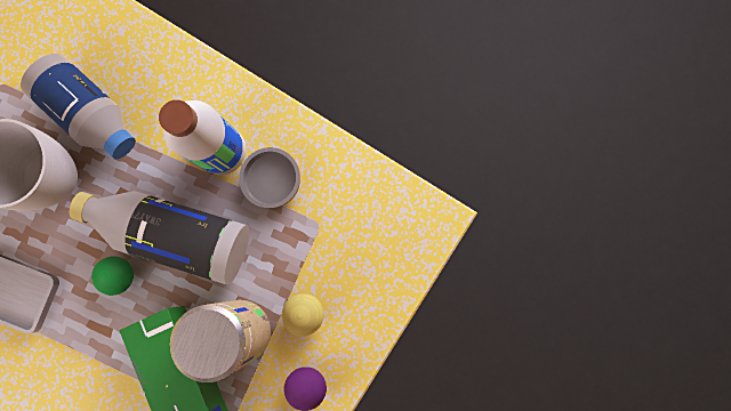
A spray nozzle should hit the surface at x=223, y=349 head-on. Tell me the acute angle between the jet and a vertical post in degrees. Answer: 0 deg
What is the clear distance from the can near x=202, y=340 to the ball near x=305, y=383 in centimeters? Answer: 4 cm
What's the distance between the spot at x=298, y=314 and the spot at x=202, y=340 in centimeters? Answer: 11 cm
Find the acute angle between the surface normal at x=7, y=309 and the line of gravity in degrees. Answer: 0 deg
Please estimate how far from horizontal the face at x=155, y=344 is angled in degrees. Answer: 0 deg
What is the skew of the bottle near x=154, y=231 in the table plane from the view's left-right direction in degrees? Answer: 17 deg
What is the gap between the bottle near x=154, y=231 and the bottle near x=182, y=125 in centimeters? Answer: 4 cm
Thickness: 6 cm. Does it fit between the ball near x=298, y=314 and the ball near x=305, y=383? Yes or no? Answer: No
